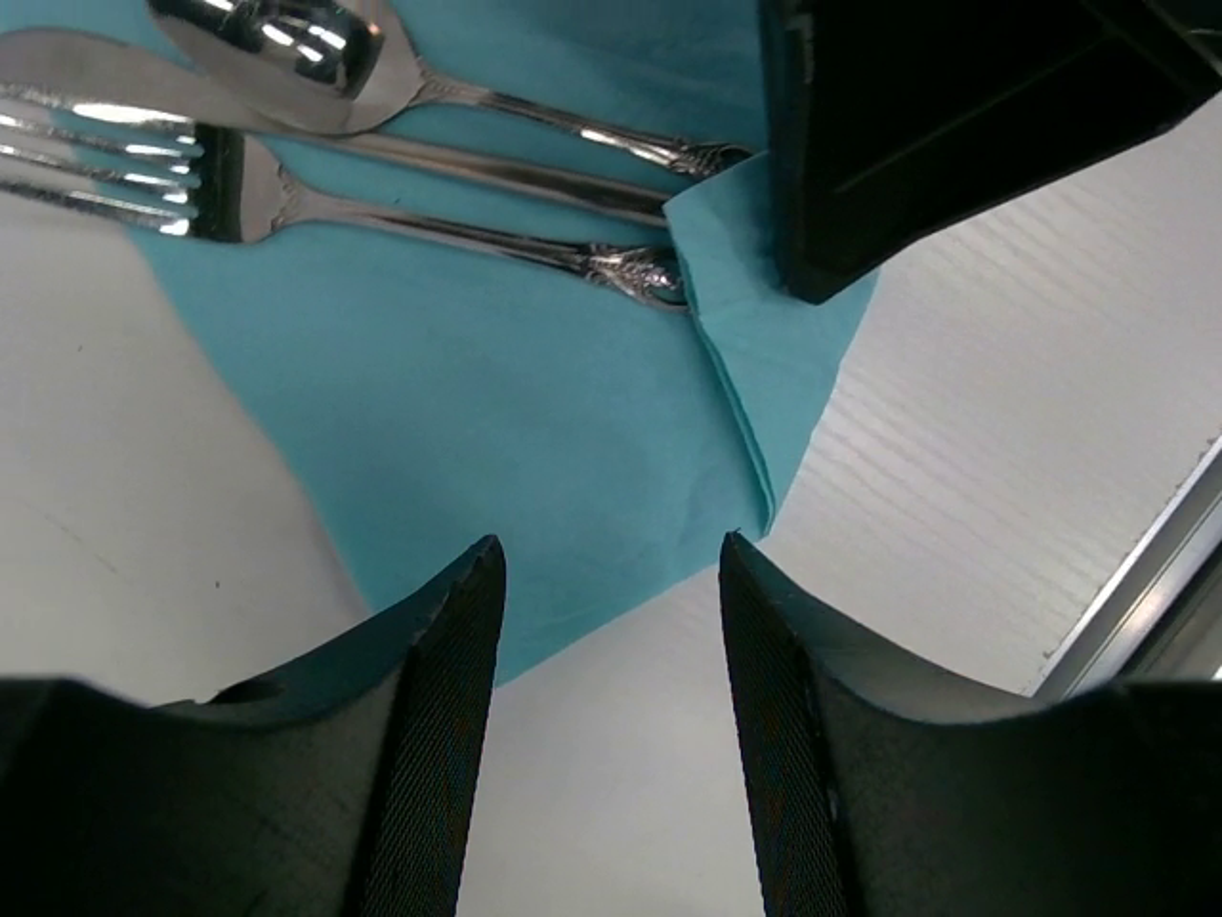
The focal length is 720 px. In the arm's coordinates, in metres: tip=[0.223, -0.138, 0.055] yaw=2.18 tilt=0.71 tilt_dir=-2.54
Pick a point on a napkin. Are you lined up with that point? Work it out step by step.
Napkin: at (451, 396)
Where the gripper would land if lowered vertically: (603, 517)
Error right in the picture ≈ -0.038 m
Error up in the picture ≈ 0.031 m
Picture right, in the arm's axes = (cos(yaw), sin(yaw)) = (cos(2.18), sin(2.18)) = (-0.572, 0.820)
Picture up, in the arm's axes = (-sin(yaw), cos(yaw)) = (-0.820, -0.572)
Move = error right × picture right + error up × picture up = -0.038 × (-0.572, 0.820) + 0.031 × (-0.820, -0.572) = (-0.004, -0.049) m
Target = tip + move = (0.223, -0.138) + (-0.004, -0.049) = (0.219, -0.187) m
Distance to move = √((-0.004)² + (-0.049)²) = 0.049 m
Lined up (within 0.02 m)? 0.049 ≥ 0.02, so no
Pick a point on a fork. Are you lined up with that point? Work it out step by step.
Fork: at (210, 182)
Where the gripper would land if lowered vertically: (603, 517)
Error right in the picture ≈ -0.092 m
Error up in the picture ≈ 0.084 m
Picture right, in the arm's axes = (cos(yaw), sin(yaw)) = (cos(2.18), sin(2.18)) = (-0.572, 0.820)
Picture up, in the arm's axes = (-sin(yaw), cos(yaw)) = (-0.820, -0.572)
Move = error right × picture right + error up × picture up = -0.092 × (-0.572, 0.820) + 0.084 × (-0.820, -0.572) = (-0.016, -0.123) m
Target = tip + move = (0.223, -0.138) + (-0.016, -0.123) = (0.207, -0.261) m
Distance to move = √((-0.016)² + (-0.123)²) = 0.124 m
Lined up (within 0.02 m)? 0.124 ≥ 0.02, so no
